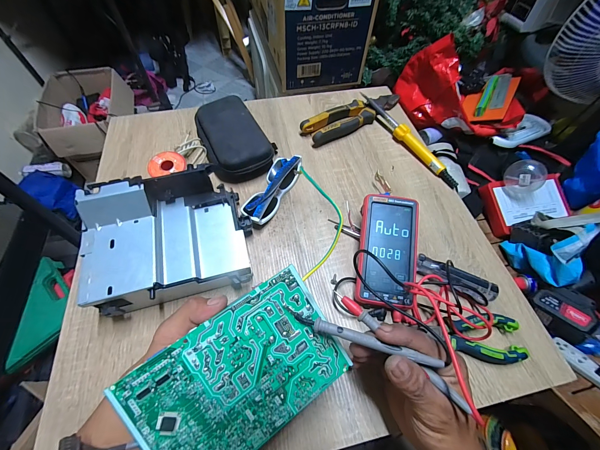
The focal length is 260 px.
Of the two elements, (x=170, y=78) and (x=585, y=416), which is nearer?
(x=585, y=416)

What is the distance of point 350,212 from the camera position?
0.42m

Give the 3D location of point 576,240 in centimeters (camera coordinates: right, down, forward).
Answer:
(63.4, 3.5, 60.5)

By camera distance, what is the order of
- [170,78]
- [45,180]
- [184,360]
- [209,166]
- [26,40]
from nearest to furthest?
1. [184,360]
2. [209,166]
3. [45,180]
4. [26,40]
5. [170,78]

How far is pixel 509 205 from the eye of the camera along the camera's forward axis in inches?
30.89

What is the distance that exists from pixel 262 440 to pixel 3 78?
1.83m

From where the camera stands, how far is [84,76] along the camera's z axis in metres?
1.27

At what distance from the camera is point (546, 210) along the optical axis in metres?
0.77

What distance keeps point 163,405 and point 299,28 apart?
852 millimetres

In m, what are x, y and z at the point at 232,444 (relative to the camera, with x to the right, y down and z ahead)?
(-0.056, 0.183, 0.219)

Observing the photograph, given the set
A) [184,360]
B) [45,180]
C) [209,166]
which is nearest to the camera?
[184,360]

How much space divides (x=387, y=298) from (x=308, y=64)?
751 mm

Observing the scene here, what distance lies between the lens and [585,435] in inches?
19.68

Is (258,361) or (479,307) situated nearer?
(258,361)

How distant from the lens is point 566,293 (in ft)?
2.00

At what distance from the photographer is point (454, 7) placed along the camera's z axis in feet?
2.92

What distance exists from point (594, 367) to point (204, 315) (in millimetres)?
794

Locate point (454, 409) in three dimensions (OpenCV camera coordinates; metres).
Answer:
(0.127, 0.152, 0.217)

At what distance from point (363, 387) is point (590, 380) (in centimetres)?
59.9

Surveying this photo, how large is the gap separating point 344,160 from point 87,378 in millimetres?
471

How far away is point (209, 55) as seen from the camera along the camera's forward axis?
6.158ft

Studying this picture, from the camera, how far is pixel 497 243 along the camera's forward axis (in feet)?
2.57

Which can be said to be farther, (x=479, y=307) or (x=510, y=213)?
(x=510, y=213)
